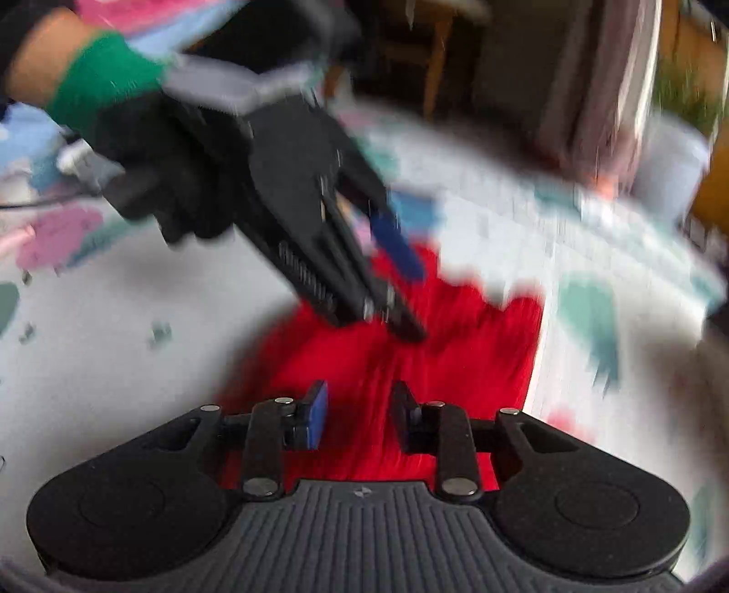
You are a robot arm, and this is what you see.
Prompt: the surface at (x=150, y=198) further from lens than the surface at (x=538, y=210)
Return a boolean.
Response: false

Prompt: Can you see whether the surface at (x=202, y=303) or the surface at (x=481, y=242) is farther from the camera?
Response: surface at (x=481, y=242)

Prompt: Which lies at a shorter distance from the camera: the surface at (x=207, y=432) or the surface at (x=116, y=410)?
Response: surface at (x=207, y=432)

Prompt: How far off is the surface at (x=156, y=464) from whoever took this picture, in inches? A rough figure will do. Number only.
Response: 2

